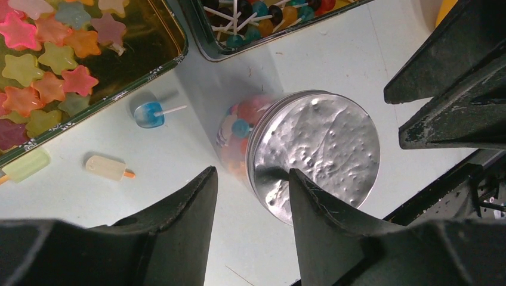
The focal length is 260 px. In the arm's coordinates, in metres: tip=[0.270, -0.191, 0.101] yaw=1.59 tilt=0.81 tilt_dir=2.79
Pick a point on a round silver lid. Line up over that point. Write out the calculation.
Round silver lid: pixel (315, 134)
Going straight down, the gripper lands at: (250, 173)
Offset right in the image ≈ 0.037 m
Offset up in the image ≈ 0.023 m
Image right, in the arm's axes = (cos(yaw), sin(yaw)) = (cos(1.59), sin(1.59)) = (-0.019, 1.000)
Image up, in the arm's axes = (-sin(yaw), cos(yaw)) = (-1.000, -0.019)
Move = offset right × image right + offset up × image up = 0.037 × (-0.019, 1.000) + 0.023 × (-1.000, -0.019) = (-0.024, 0.037) m
New position = tip + move = (0.270, -0.191) + (-0.024, 0.037) = (0.246, -0.154) m
Distance to move = √((-0.024)² + 0.037²) = 0.044 m
Already lined up (within 0.02 m)? 0.044 ≥ 0.02, so no
